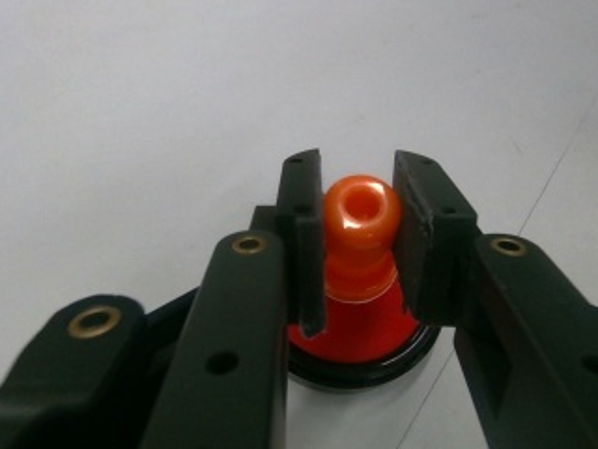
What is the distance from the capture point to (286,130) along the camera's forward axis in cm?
18.3

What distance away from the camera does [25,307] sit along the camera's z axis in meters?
0.134

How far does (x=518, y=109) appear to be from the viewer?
20.1 centimetres

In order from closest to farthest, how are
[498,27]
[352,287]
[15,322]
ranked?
[352,287] < [15,322] < [498,27]

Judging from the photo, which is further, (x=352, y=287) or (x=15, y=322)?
(x=15, y=322)

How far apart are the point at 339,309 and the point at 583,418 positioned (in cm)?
8.7

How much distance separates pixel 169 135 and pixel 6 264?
2.95 inches

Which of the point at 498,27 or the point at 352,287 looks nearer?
the point at 352,287

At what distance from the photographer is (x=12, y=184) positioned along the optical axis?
159 mm

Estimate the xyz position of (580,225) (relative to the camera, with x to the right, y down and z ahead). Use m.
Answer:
(0.120, 0.000, 0.163)

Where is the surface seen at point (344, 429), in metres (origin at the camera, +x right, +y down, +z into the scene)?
(0.014, 0.061, 0.119)

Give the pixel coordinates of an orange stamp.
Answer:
(361, 232)

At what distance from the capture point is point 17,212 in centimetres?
15.2

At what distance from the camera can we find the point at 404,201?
9.6 cm

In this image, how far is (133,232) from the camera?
15.1 centimetres

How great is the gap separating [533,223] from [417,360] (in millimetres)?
86

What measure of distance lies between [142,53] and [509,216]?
18.8 centimetres

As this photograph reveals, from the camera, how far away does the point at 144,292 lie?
139 millimetres
